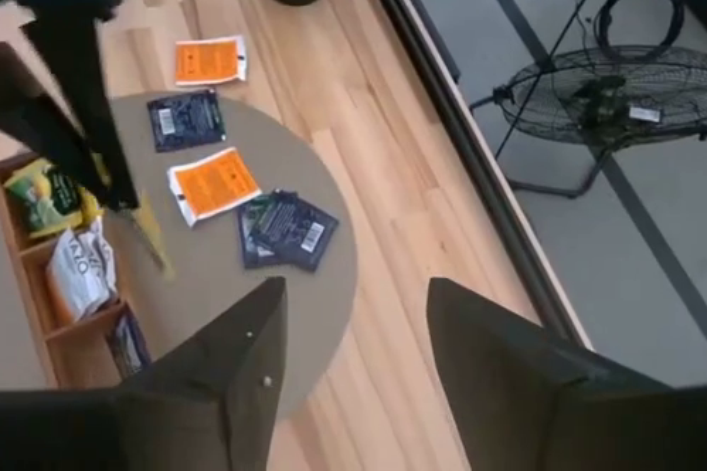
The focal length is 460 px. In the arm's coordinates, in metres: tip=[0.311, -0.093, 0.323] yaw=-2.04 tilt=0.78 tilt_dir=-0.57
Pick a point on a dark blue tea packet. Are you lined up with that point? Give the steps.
Dark blue tea packet: pixel (186, 115)
Where the gripper would land, going straight down: (295, 387)
Offset right in the image ~ -0.126 m
Offset up in the image ~ 0.277 m
Image right, in the arm's axes = (cos(yaw), sin(yaw)) = (cos(-2.04), sin(-2.04)) = (-0.452, -0.892)
Image up, in the arm's axes = (-sin(yaw), cos(yaw)) = (0.892, -0.452)
Move = offset right * image right + offset up * image up = -0.126 * (-0.452, -0.892) + 0.277 * (0.892, -0.452) = (0.304, -0.013) m
Target = tip + move = (0.311, -0.093) + (0.304, -0.013) = (0.615, -0.106) m
Length of the move = sqrt(0.304**2 + (-0.013)**2) = 0.304 m
Lined up (within 0.02 m)? 0.304 >= 0.02, so no
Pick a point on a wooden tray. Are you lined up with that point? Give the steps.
Wooden tray: pixel (72, 349)
Where the gripper would land, going straight down: (295, 387)
Offset right in the image ~ -0.192 m
Offset up in the image ~ 0.028 m
Image right, in the arm's axes = (cos(yaw), sin(yaw)) = (cos(-2.04), sin(-2.04)) = (-0.452, -0.892)
Image up, in the arm's axes = (-sin(yaw), cos(yaw)) = (0.892, -0.452)
Move = offset right * image right + offset up * image up = -0.192 * (-0.452, -0.892) + 0.028 * (0.892, -0.452) = (0.112, 0.159) m
Target = tip + move = (0.311, -0.093) + (0.112, 0.159) = (0.423, 0.066) m
Length of the move = sqrt(0.112**2 + 0.159**2) = 0.194 m
Lined up (within 0.02 m)? 0.194 >= 0.02, so no
